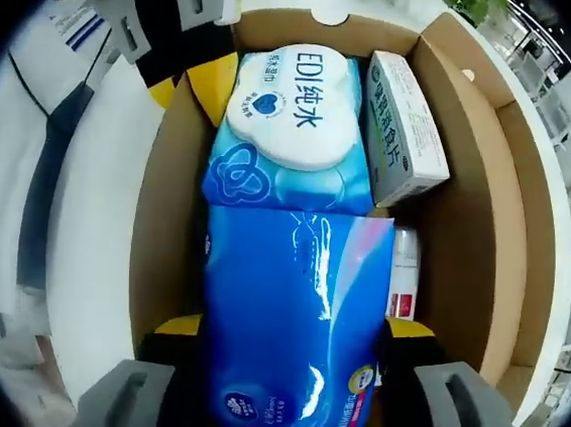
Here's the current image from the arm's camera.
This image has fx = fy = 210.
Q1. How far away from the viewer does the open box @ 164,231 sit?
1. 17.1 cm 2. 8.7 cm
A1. 2. 8.7 cm

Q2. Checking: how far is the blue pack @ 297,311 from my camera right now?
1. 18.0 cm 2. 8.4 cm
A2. 2. 8.4 cm

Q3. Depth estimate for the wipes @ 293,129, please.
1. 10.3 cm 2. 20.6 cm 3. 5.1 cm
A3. 1. 10.3 cm

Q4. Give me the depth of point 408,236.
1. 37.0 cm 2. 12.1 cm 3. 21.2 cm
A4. 2. 12.1 cm

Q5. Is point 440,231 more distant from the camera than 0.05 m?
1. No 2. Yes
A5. 2. Yes

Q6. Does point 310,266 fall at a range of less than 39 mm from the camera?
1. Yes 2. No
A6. 2. No

